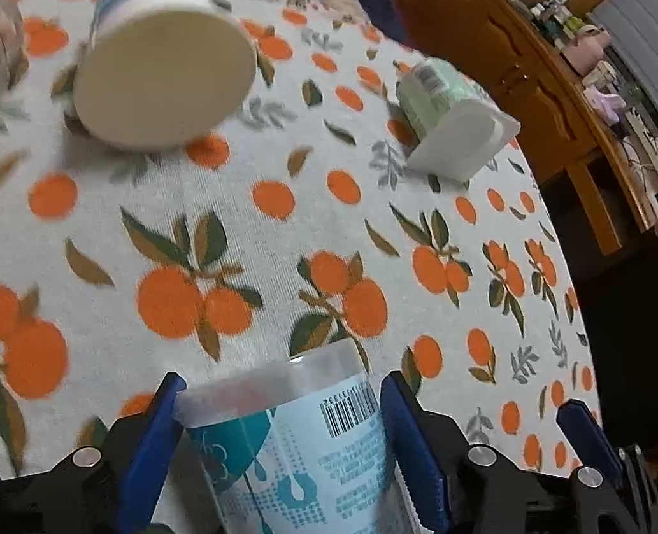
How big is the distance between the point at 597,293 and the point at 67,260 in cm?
110.1

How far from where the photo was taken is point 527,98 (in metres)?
1.171

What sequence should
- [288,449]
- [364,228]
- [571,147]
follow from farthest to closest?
[571,147] > [364,228] > [288,449]

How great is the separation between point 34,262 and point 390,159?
0.195 metres

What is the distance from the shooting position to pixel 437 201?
0.782 feet

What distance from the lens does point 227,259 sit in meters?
0.152

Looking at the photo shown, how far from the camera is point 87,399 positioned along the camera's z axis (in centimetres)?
10.6

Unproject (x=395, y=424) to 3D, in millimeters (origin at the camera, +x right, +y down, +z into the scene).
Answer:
(19, 42, 99)

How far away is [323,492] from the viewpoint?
80mm

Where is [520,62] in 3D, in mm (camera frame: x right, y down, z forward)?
(719, -744, 1168)

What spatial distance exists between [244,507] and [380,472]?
36mm

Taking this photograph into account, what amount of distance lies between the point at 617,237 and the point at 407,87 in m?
1.063

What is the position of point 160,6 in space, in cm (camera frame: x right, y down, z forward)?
(-5.2, -8.7, 9.9)

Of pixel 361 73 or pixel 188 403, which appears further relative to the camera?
pixel 361 73

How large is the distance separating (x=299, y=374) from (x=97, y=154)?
4.90 inches

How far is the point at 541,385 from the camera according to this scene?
0.767 ft

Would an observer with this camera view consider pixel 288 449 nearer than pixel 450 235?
Yes

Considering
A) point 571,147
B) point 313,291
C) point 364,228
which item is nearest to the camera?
point 313,291

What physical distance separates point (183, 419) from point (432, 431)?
0.063 metres

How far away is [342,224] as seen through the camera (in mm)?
189

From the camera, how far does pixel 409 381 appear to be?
17.5 centimetres

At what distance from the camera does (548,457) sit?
0.706 feet

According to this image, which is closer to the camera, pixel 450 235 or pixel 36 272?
pixel 36 272
